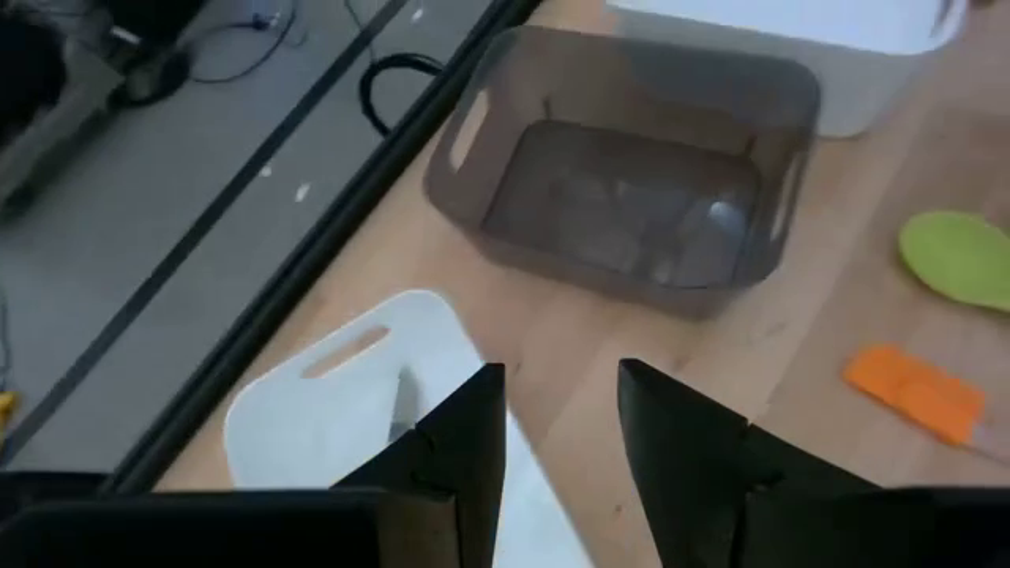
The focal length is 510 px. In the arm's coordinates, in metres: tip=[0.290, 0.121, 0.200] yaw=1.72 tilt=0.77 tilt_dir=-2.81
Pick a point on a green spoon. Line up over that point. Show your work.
Green spoon: pixel (955, 250)
Going straight down, the gripper lands at: (589, 460)
Gap right in the picture ≈ 0.215 m
Gap up in the picture ≈ 0.109 m
Picture right, in the arm's axes = (cos(yaw), sin(yaw)) = (cos(1.72), sin(1.72)) = (-0.149, 0.989)
Picture up, in the arm's axes = (-sin(yaw), cos(yaw)) = (-0.989, -0.149)
Move = gap right × picture right + gap up × picture up = 0.215 × (-0.149, 0.989) + 0.109 × (-0.989, -0.149) = (-0.140, 0.196) m
New position = tip + move = (0.290, 0.121) + (-0.140, 0.196) = (0.150, 0.317) m
Length of the move = √((-0.140)² + 0.196²) = 0.241 m
Lined up before moving (within 0.02 m)? 0.241 ≥ 0.02, so no
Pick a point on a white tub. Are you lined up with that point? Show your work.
White tub: pixel (881, 49)
Going straight down, the gripper lands at: (589, 460)
Gap right in the picture ≈ 0.163 m
Gap up in the picture ≈ 0.191 m
Picture right, in the arm's axes = (cos(yaw), sin(yaw)) = (cos(1.72), sin(1.72)) = (-0.149, 0.989)
Picture up, in the arm's axes = (-sin(yaw), cos(yaw)) = (-0.989, -0.149)
Move = gap right × picture right + gap up × picture up = 0.163 × (-0.149, 0.989) + 0.191 × (-0.989, -0.149) = (-0.213, 0.133) m
New position = tip + move = (0.290, 0.121) + (-0.213, 0.133) = (0.077, 0.254) m
Length of the move = √((-0.213)² + 0.133²) = 0.251 m
Lined up (within 0.02 m)? 0.251 ≥ 0.02, so no
